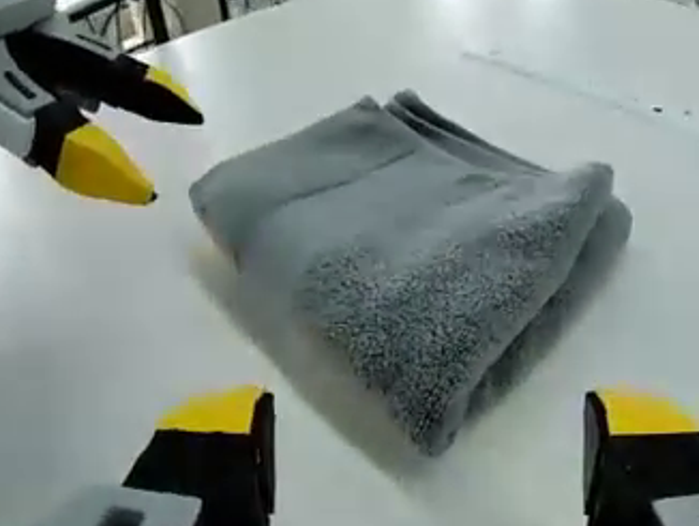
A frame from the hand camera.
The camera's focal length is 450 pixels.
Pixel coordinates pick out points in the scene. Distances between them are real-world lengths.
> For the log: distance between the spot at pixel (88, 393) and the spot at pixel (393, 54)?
45.3cm
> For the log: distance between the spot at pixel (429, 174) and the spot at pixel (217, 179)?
12.1cm
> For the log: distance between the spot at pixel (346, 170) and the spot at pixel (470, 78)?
23.8cm
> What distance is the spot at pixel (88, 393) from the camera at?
21.2cm
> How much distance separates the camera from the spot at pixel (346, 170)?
25.3cm
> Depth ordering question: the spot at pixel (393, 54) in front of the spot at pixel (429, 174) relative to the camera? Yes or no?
no
